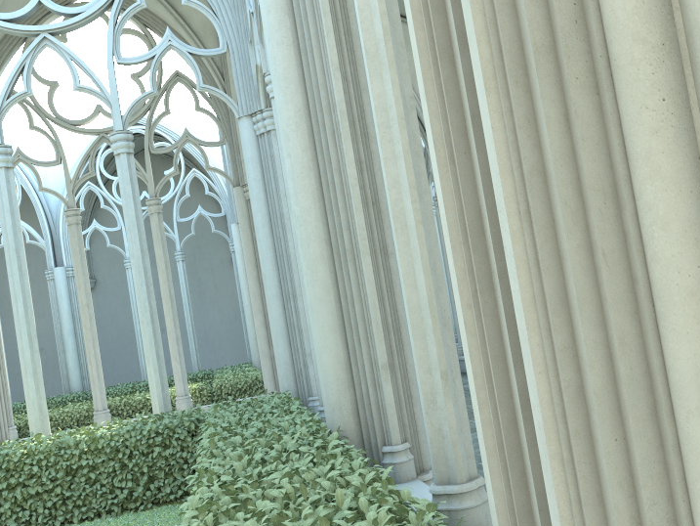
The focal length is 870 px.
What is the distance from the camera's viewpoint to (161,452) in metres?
8.55

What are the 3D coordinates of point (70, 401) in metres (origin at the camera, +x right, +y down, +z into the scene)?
(-6.70, 3.32, 21.24)

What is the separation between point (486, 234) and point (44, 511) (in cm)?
766

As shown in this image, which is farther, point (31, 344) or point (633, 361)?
point (31, 344)

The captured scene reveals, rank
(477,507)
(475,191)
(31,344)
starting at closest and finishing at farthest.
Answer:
1. (475,191)
2. (477,507)
3. (31,344)

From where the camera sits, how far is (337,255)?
529 cm

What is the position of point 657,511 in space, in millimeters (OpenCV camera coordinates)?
(534, 431, 1475)

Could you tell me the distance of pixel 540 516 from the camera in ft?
6.22

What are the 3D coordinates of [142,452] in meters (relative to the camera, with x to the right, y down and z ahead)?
(-2.06, 1.87, 8.71)

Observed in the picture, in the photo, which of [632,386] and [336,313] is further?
[336,313]

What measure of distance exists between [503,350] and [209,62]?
43.0 ft

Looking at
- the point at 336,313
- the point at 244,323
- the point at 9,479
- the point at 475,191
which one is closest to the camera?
the point at 475,191

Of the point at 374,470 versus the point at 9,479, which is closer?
the point at 374,470

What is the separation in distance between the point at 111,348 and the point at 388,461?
74.0 ft

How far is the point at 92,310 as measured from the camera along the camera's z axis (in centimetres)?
1415

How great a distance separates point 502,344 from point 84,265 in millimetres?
13059

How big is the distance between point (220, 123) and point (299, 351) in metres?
6.24

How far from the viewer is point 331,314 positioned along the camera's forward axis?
5.29m

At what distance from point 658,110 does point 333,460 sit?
303 centimetres

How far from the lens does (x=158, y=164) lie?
2705cm

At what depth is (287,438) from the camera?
5.10 meters

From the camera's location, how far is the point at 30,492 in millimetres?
8349

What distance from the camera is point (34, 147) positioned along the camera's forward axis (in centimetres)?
2404
